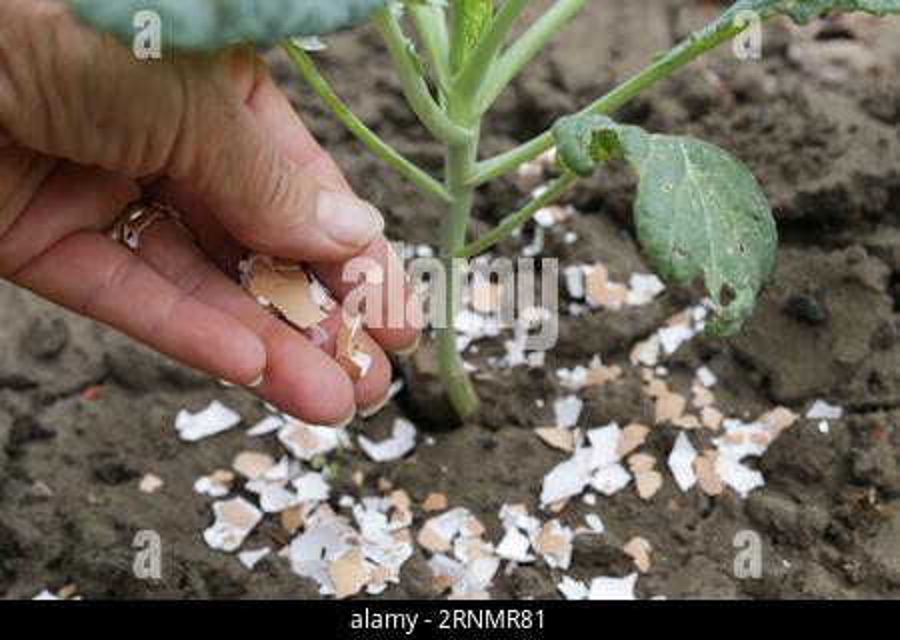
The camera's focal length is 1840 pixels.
The camera is separated from the green leaf at (687,211) by 0.440 m.
The camera is separated from the crushed eggshell at (283,291) by 0.501 m.
The camera is separated from the green stem at (449,257) by 0.527 m.
The camera is separated from the spot at (75,549) by 0.541 m.
The camera is separated from the spot at (579,307) by 0.605 m.
